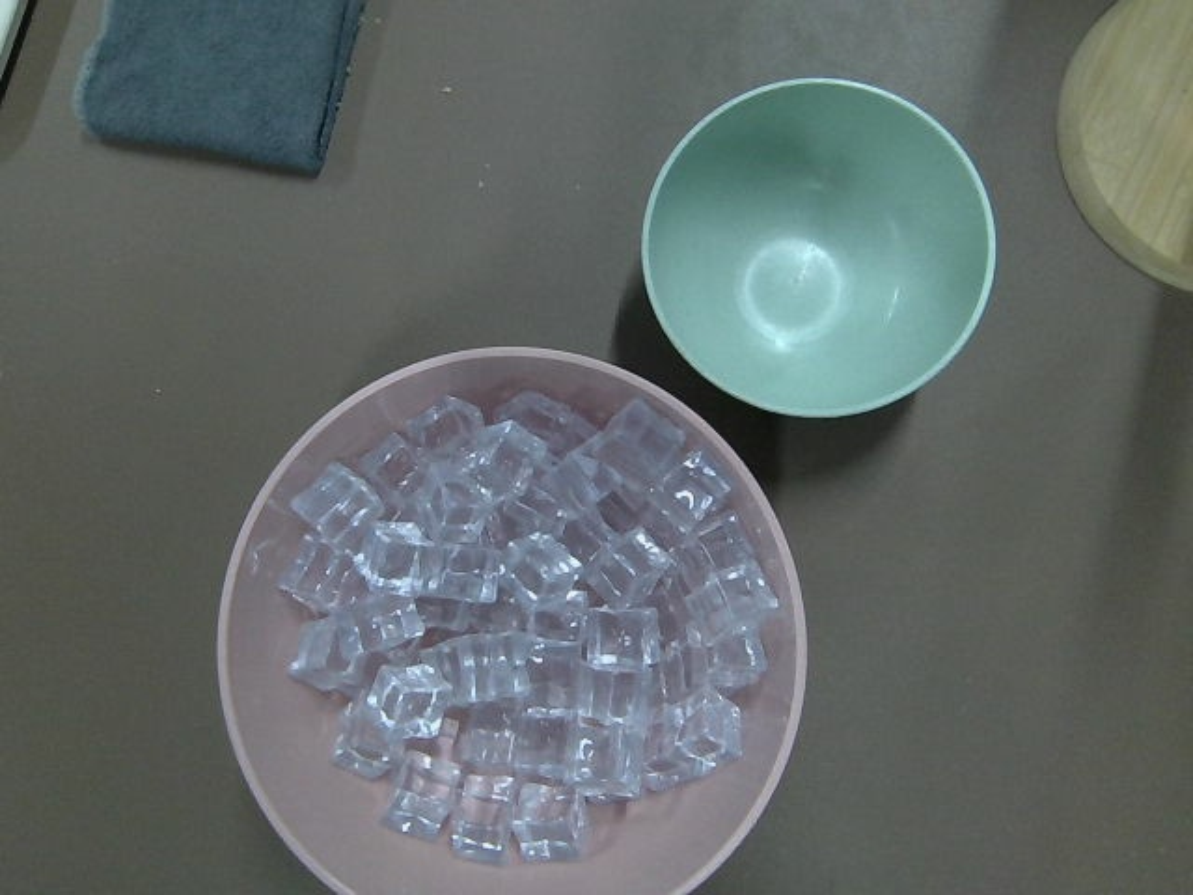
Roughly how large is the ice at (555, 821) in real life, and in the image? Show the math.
Real size ≈ 2.8 cm
Endpoints: (513, 821), (588, 821)
Size in the image = 588 − 513 = 75 px
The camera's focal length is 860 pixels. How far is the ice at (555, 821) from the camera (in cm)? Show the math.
Depth = focal length × real size / size in the image = 860 × 2.8 / 75 = 32.1 cm
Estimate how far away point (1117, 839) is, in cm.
35.5
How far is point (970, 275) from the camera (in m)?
0.34
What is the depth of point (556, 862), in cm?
32.2
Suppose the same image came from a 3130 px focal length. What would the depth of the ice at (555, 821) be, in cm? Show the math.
Depth = focal length × real size / size in the image = 3130 × 2.8 / 75 = 116.9 cm
